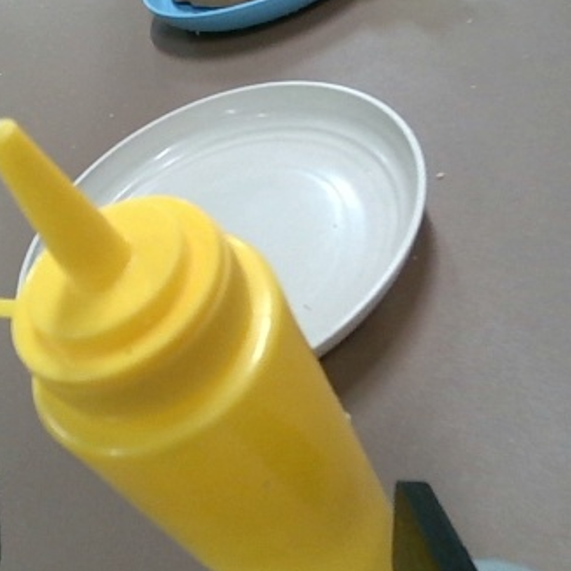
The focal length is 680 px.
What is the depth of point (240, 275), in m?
0.10
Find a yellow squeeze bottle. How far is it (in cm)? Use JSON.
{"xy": [166, 355], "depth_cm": 9.4}
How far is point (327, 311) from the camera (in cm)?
27.3
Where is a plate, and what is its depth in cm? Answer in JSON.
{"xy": [306, 168], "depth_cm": 34.0}
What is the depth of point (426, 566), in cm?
12.0
